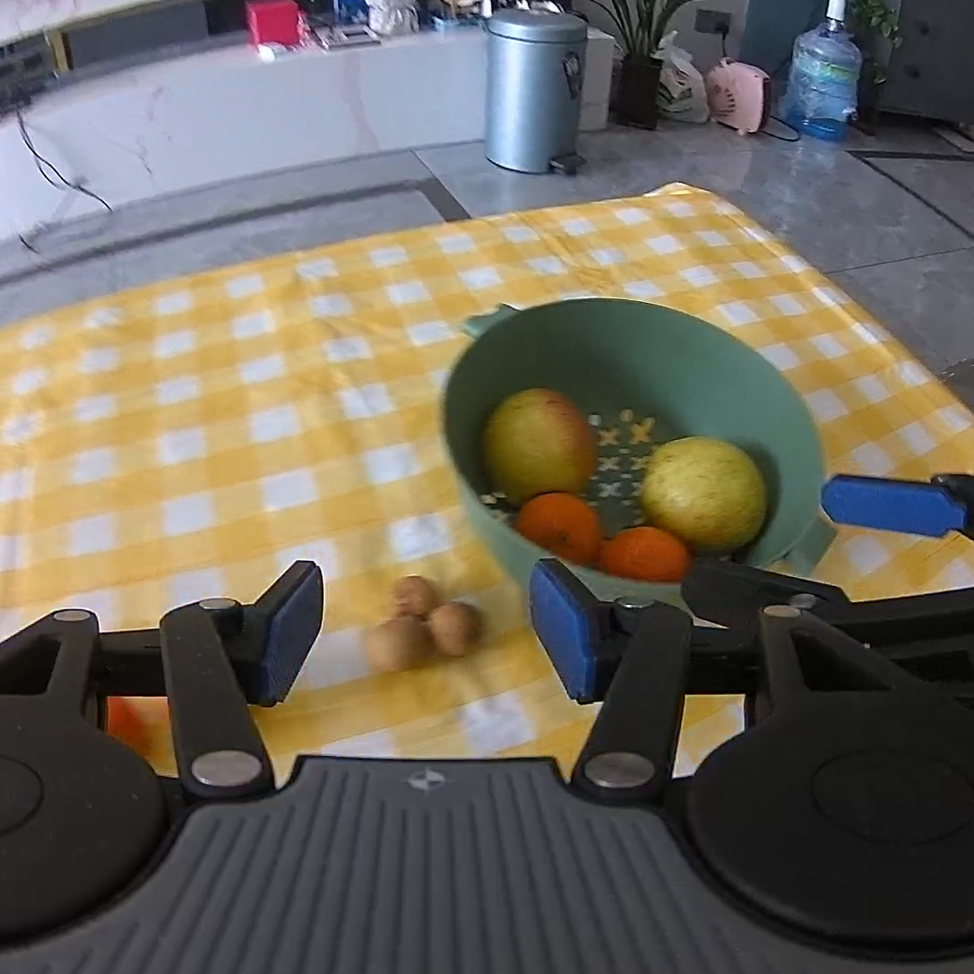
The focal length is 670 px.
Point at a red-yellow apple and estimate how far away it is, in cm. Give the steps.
Location: (539, 443)
Opposite edges: (529, 390), (546, 492)
Size in pixels = √((546 - 529)² + (492 - 390)²) = 103 px
Real size ≈ 5.5 cm
Depth = focal length · real size / size in pixels = 670 · 5.5 / 103 = 35.8 cm
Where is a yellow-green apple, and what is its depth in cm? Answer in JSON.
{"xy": [705, 495], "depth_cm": 31.1}
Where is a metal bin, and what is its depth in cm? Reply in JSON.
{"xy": [535, 85], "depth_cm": 145.9}
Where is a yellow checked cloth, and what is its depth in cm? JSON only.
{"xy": [64, 443], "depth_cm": 41.6}
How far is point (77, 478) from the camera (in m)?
0.393
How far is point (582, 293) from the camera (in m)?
0.526
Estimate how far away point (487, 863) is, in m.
0.048
